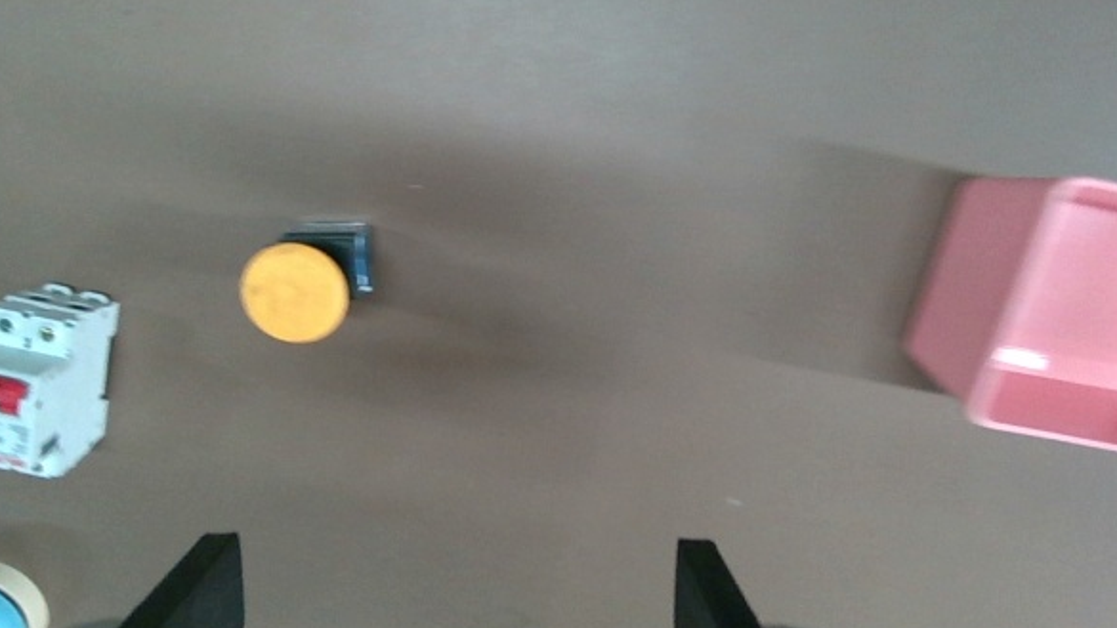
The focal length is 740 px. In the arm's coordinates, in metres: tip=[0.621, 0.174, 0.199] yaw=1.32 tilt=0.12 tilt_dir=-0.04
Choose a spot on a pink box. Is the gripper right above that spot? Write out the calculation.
Pink box: pixel (995, 314)
Going straight down, the gripper lands at: (477, 312)
Gap right in the image ≈ 0.222 m
Gap up in the image ≈ 0.011 m
Image right, in the arm's axes = (cos(yaw), sin(yaw)) = (cos(1.32), sin(1.32)) = (0.248, 0.969)
Image up, in the arm's axes = (-sin(yaw), cos(yaw)) = (-0.969, 0.248)
Move = gap right × image right + gap up × image up = 0.222 × (0.248, 0.969) + 0.011 × (-0.969, 0.248) = (0.044, 0.218) m
Goal = tip + move = (0.621, 0.174) + (0.044, 0.218) = (0.665, 0.392) m
Distance to move = √(0.044² + 0.218²) = 0.222 m
Lined up (within 0.02 m)? 0.222 ≥ 0.02, so no
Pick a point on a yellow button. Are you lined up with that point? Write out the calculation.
Yellow button: pixel (295, 291)
Going straight down, the gripper lands at: (477, 312)
Gap right in the image ≈ -0.068 m
Gap up in the image ≈ 0.031 m
Image right, in the arm's axes = (cos(yaw), sin(yaw)) = (cos(1.32), sin(1.32)) = (0.248, 0.969)
Image up, in the arm's axes = (-sin(yaw), cos(yaw)) = (-0.969, 0.248)
Move = gap right × image right + gap up × image up = -0.068 × (0.248, 0.969) + 0.031 × (-0.969, 0.248) = (-0.047, -0.058) m
Goal = tip + move = (0.621, 0.174) + (-0.047, -0.058) = (0.574, 0.116) m
Distance to move = √((-0.047)² + (-0.058)²) = 0.075 m
Lined up (within 0.02 m)? 0.075 ≥ 0.02, so no
